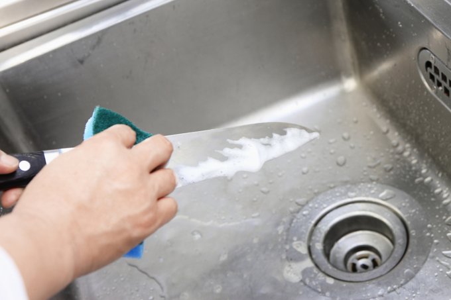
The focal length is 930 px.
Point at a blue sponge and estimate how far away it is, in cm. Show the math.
Position in the image: (105, 123)
Endpoints: (105, 108), (141, 255)
Span in pixels = sqrt((141 - 105)^2 + (255 - 108)^2) = 151 px
Physical span: about 13.6 cm
Depth = focal length * physical span / span in pixels = 930 * 13.6 / 151 = 83.8 cm
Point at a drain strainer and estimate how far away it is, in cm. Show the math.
Position in the image: (359, 240)
Endpoints: (310, 251), (405, 231)
Span in pixels = sqrt((405 - 310)^2 + (251 - 231)^2) = 97 px
Physical span: about 10.5 cm
Depth = focal length * physical span / span in pixels = 930 * 10.5 / 97 = 100.7 cm
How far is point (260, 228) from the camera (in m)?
1.01
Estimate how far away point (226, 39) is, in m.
1.06
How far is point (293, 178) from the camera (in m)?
1.05
